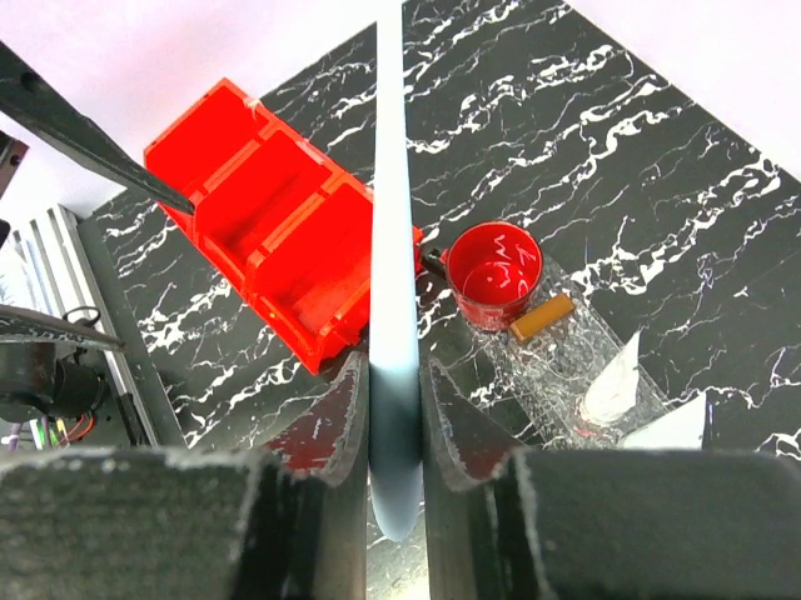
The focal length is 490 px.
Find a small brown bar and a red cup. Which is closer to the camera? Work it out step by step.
Small brown bar: at (560, 305), depth ≈ 42.9 cm
Red cup: at (493, 261), depth ≈ 52.4 cm
Depths: 42.9 < 52.4
Closer: small brown bar
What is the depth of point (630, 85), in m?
0.587
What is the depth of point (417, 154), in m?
0.617
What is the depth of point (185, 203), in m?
0.246
